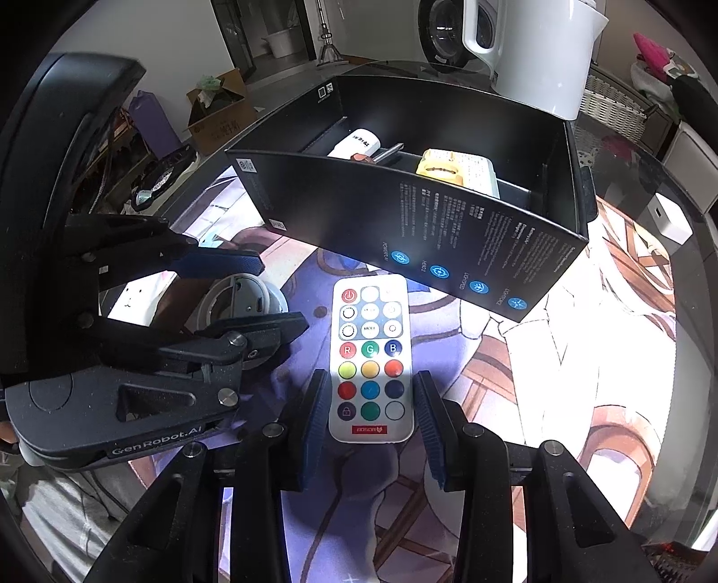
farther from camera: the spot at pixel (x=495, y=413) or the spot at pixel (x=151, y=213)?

The spot at pixel (x=151, y=213).

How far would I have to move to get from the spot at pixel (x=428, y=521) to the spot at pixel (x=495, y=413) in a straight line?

2.4in.

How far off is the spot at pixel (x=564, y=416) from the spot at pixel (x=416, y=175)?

5.3in.

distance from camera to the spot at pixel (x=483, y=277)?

4.6in.

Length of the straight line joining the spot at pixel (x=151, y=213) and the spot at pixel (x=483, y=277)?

30.4in.

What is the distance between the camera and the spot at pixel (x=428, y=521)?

3.9in.

